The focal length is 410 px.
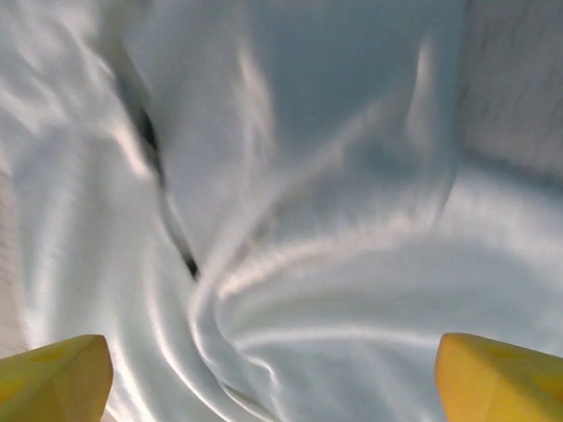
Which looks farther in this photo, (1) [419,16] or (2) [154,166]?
(2) [154,166]

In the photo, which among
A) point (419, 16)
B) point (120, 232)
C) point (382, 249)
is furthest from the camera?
point (120, 232)

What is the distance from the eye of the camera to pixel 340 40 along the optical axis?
16.1 cm

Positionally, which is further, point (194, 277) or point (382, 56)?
point (194, 277)

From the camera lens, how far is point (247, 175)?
181 millimetres

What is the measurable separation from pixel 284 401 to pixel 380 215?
10.5cm

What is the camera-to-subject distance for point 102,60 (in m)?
0.179

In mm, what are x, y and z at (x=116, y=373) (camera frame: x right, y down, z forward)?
(-90, 89, 219)

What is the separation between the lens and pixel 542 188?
0.161 meters

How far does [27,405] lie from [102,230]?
14.7cm

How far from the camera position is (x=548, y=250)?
0.547 feet

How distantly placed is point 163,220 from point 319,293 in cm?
8.1

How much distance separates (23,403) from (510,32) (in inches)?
7.08

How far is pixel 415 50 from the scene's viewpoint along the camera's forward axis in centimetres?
15.7

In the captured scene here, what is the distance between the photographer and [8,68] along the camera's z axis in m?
0.188

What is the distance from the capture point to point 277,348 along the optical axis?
0.198m

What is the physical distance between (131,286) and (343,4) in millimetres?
162

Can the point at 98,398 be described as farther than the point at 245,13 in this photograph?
No

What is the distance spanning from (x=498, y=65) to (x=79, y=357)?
16.5cm

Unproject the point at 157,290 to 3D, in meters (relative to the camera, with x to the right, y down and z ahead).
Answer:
(-0.062, 0.040, 0.203)

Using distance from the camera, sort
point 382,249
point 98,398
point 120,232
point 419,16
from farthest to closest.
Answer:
point 120,232, point 382,249, point 419,16, point 98,398

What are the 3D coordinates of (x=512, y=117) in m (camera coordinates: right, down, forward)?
(0.088, -0.036, 0.157)

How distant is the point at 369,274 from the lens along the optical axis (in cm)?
18.2
